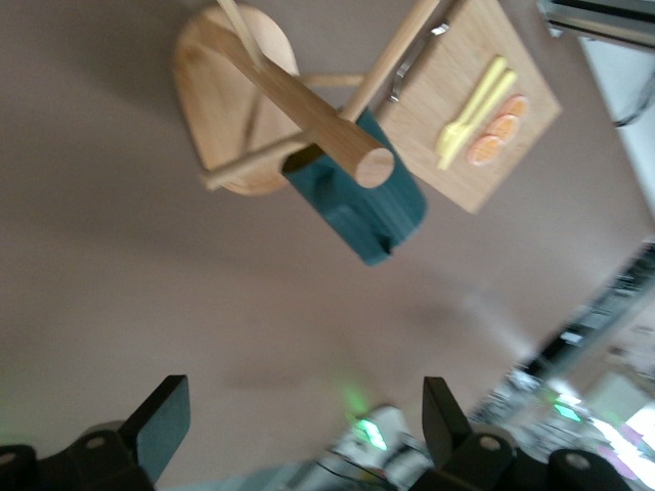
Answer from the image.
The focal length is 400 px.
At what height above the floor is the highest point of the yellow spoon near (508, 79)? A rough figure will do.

about 1 inch

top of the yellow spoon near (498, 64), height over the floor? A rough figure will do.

about 1 inch

